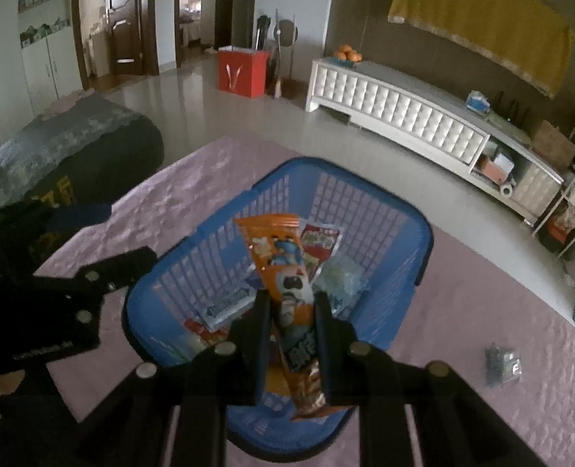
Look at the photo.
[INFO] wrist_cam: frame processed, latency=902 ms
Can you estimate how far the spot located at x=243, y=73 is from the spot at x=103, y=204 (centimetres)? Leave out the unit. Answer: 178.6
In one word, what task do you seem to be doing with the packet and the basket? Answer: Sorting
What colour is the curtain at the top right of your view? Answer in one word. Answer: Yellow
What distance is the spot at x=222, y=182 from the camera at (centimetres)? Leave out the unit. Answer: 43.7
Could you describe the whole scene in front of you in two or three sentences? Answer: A black gripper is holding an orange printed packet over a blue mesh basket that has several other packages in it. The basket rests on a pinkish surface, with a small clear packet lying off to the right. Behind it is a room with a pale floor, a long low white unit, a red container and a yellow curtain.
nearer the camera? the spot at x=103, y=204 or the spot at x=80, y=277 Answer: spot at x=80, y=277
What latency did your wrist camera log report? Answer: 902 ms
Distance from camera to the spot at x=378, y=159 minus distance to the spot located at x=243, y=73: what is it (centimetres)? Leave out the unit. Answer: -23.5
